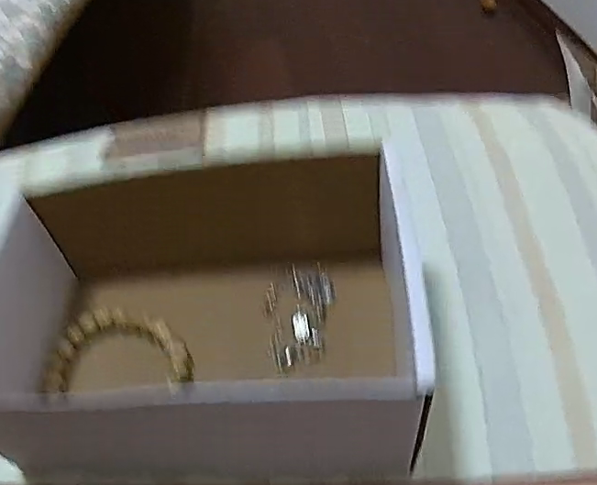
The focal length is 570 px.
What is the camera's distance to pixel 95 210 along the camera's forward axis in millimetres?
269

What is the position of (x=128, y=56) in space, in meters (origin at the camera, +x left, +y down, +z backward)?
(0.466, -0.572, -1.566)

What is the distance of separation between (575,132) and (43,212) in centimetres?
32.7

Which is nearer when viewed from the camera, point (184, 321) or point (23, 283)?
point (23, 283)

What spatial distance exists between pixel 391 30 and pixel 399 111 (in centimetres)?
121.3

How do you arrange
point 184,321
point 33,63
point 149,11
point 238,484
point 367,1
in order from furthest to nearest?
1. point 149,11
2. point 367,1
3. point 33,63
4. point 184,321
5. point 238,484

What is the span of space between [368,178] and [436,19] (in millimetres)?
1446

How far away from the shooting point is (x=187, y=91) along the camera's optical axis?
135.2cm

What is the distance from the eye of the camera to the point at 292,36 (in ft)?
4.92

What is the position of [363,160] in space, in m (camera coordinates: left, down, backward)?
(-0.029, -0.037, -0.249)

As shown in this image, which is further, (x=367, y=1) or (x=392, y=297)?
(x=367, y=1)

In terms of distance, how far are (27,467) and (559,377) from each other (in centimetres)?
24.7

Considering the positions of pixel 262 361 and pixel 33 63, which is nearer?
pixel 262 361

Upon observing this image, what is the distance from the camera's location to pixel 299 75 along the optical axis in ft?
4.38

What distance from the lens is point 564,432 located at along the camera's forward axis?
21.6cm

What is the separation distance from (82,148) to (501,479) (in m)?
0.35

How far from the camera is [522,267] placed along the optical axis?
0.28 meters

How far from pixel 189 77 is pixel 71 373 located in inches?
49.44

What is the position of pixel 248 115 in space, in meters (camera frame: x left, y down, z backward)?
(0.033, -0.091, -0.398)

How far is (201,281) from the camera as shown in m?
0.29

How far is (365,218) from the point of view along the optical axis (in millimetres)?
273

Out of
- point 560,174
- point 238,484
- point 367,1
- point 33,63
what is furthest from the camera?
point 367,1

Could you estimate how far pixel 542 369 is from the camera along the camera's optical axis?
238 millimetres
